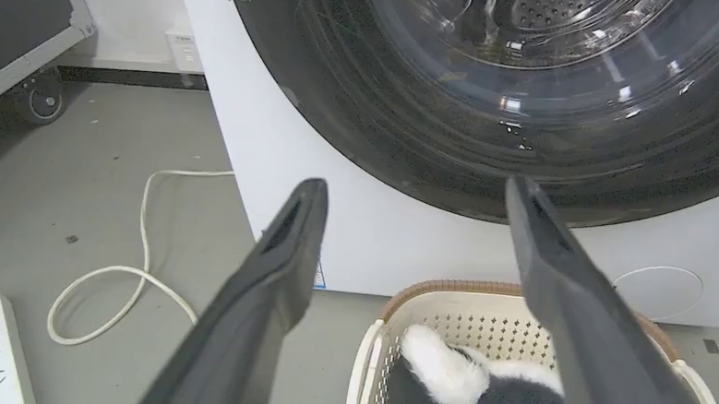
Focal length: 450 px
As the crow flies, the door at (358,103) to pixel (518,133) is 141 mm.
As the crow flies, pixel (702,133) to pixel (638,88) is 65 mm.
As the crow flies, pixel (399,12) to pixel (569,136) is 180 mm.
As the crow flies, pixel (53,389) to pixel (89,189) is 409 mm.
